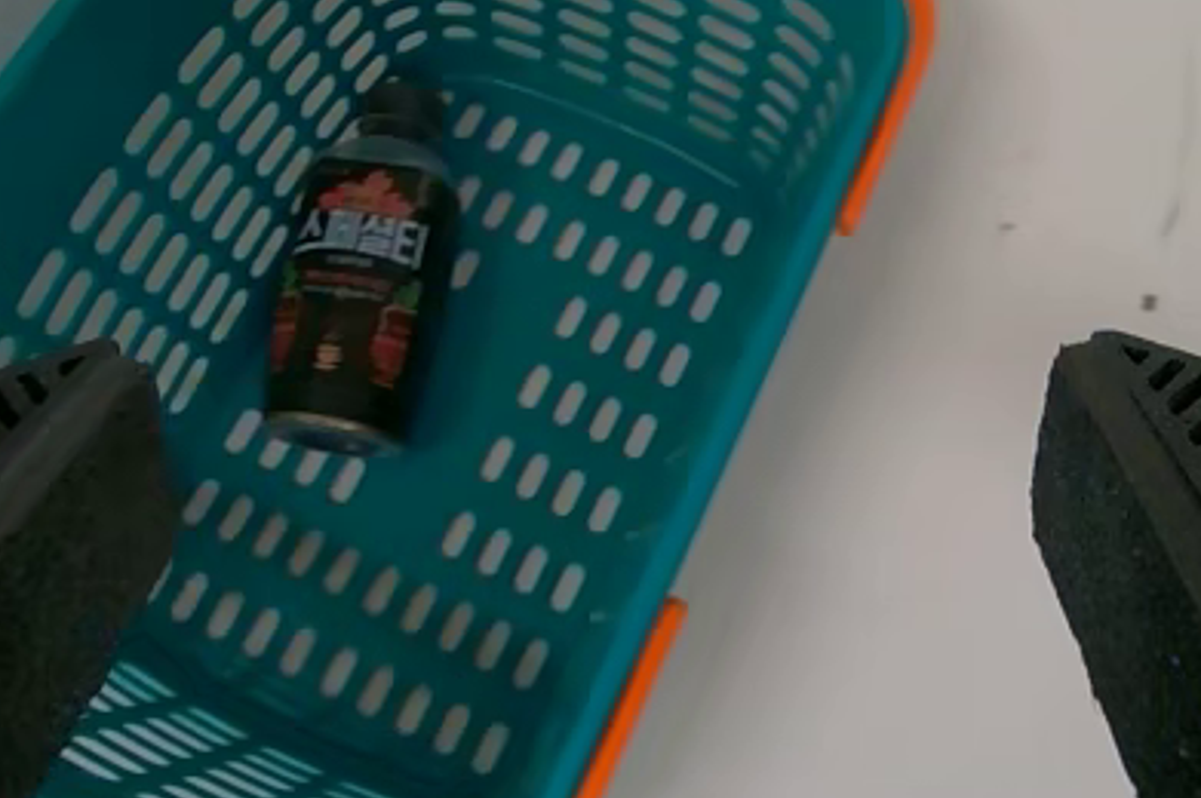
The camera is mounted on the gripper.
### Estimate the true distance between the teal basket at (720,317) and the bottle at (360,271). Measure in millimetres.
170

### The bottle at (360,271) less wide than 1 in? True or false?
False

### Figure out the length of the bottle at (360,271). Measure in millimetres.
169

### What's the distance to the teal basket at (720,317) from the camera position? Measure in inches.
23

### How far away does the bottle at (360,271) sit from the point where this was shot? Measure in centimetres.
50

